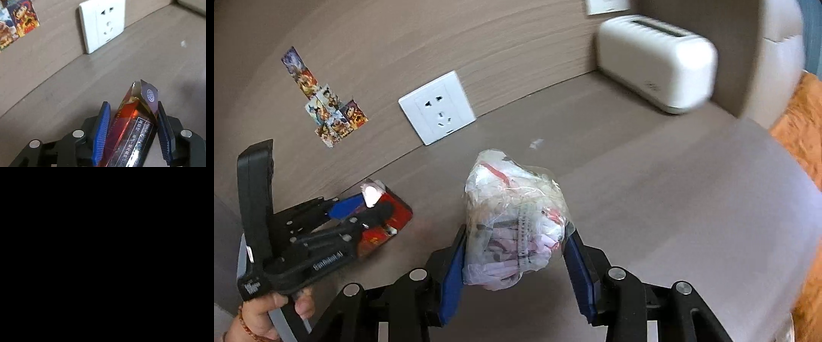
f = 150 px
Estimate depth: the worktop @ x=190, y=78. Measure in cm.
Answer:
18.7 cm
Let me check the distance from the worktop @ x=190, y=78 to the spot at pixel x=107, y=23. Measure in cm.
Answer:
15.2 cm
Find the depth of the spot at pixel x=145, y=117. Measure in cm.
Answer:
9.8 cm
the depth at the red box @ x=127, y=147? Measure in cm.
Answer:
8.7 cm
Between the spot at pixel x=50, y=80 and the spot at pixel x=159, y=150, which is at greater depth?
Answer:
The spot at pixel x=50, y=80
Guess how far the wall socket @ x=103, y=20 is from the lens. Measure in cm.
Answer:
20.6 cm
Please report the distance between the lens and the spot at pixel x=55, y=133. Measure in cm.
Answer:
16.2 cm
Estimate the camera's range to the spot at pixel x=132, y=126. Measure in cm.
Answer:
9.4 cm
